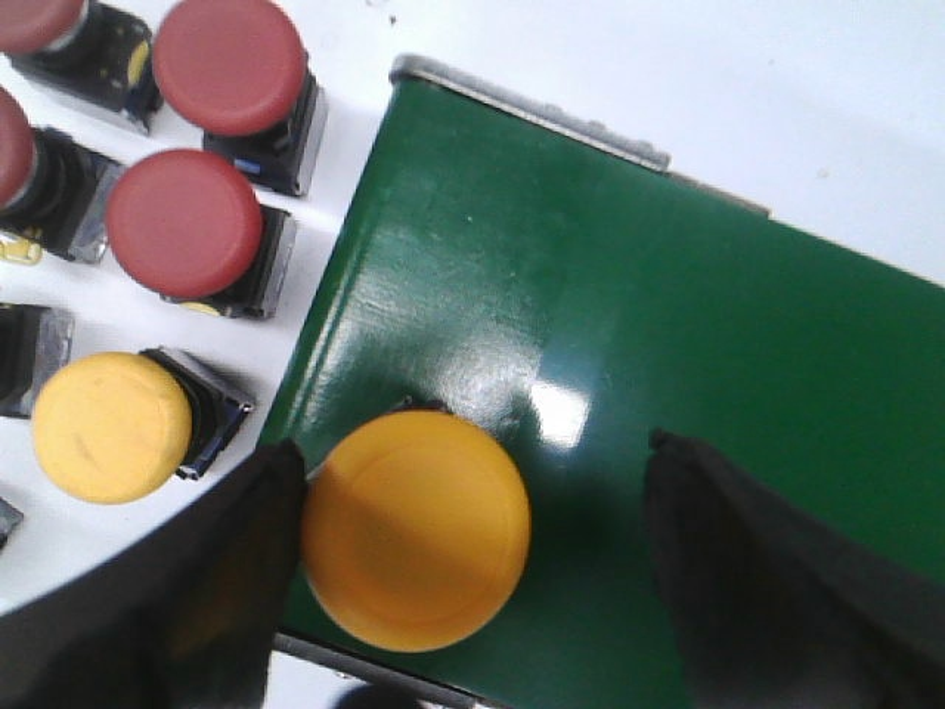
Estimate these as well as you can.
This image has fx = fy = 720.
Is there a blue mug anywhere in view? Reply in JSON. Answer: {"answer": "no"}
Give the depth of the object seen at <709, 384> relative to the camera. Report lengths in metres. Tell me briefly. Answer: Looks like 0.203m.
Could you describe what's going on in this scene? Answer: Dark, blurry gripper fingers reach in from the bottom of the view, on either side of a round orange-yellow button over a shiny green surface with a metallic edge. To the left, several red buttons and another yellow one, with black bases, lie on a white surface.
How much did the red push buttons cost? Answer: I can't tell what they cost from a photo.
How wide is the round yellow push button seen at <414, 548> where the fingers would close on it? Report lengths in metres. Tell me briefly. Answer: Close to 0.040m.
